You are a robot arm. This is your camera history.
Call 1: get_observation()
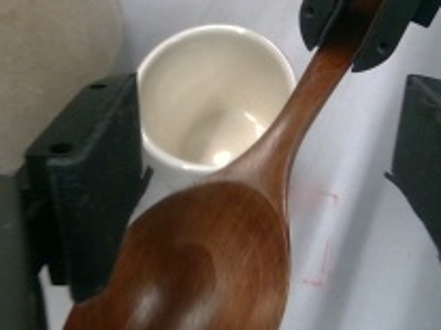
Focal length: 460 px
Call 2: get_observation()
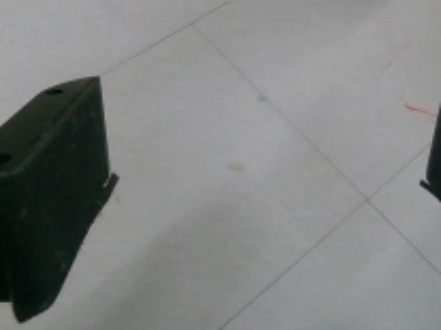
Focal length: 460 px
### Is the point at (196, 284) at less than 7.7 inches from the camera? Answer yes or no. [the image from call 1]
Yes

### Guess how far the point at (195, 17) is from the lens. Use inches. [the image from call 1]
10.5

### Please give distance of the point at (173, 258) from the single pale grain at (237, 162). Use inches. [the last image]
1.4

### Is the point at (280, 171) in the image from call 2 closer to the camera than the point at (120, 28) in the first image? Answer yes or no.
Yes

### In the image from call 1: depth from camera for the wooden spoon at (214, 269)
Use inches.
3.8

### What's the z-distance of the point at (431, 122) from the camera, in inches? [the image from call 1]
3.6

